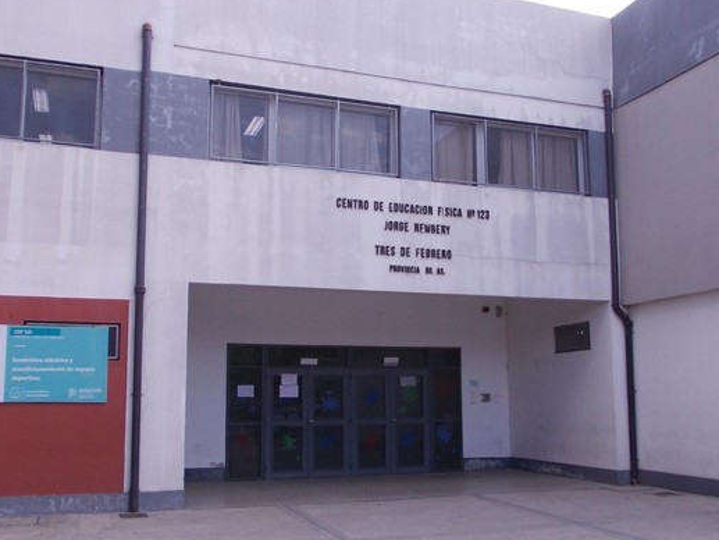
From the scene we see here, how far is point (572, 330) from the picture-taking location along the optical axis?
14.9 meters

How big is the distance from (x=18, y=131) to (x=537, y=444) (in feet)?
34.5

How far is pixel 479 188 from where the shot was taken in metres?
13.6

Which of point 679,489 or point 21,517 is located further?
point 679,489

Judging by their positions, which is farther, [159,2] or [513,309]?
[513,309]

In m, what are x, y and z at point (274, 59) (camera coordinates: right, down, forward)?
(-1.27, -3.16, 12.56)

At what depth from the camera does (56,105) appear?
1155 centimetres

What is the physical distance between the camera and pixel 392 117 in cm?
1332

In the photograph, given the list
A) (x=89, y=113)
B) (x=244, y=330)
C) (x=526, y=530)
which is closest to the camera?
(x=526, y=530)

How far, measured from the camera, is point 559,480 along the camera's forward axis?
47.2 feet

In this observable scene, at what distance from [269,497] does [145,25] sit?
23.5 feet

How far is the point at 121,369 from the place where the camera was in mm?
11148

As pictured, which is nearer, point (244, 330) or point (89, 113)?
point (89, 113)

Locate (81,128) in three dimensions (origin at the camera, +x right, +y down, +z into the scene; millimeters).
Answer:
(-3850, -1951, 11621)

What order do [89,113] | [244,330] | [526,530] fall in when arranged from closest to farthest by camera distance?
[526,530] < [89,113] < [244,330]

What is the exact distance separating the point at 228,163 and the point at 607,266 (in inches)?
263

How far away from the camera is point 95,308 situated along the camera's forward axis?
11.2 metres

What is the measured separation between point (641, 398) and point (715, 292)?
2.35 meters

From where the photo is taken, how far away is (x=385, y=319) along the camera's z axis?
15999 millimetres

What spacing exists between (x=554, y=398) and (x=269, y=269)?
251 inches

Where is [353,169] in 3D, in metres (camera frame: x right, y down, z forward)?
(-0.08, -1.57, 12.93)

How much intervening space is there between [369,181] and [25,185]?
4886 millimetres

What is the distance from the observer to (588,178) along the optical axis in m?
14.4
